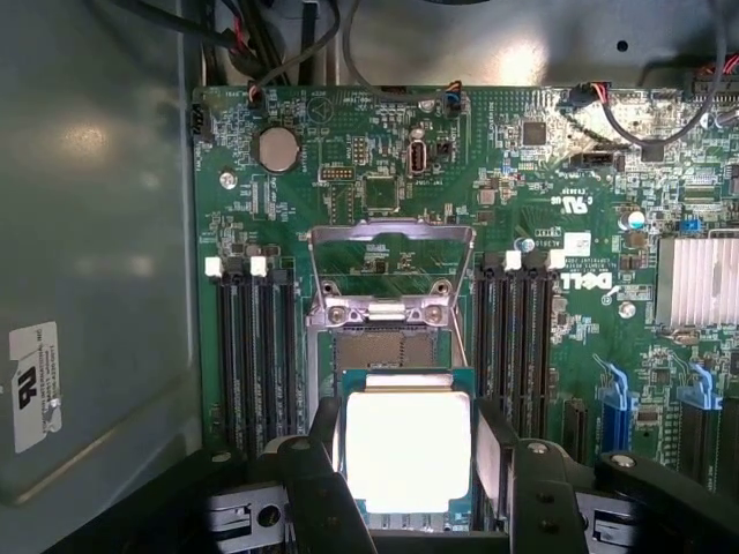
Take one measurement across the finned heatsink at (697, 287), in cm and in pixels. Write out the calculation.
True size ≈ 4.1 cm
Opposite edges: (697, 239), (697, 326)
Apparent size = 326 - 239 = 87 px
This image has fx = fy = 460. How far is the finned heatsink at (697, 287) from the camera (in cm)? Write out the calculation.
Depth = focal length * true size / apparent size = 460 * 4.1 / 87 = 21.7 cm
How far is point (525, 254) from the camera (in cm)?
20.4
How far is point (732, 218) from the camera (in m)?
0.221
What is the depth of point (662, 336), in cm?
22.5
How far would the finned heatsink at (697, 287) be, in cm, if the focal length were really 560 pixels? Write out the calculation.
Depth = focal length * true size / apparent size = 560 * 4.1 / 87 = 26.4 cm
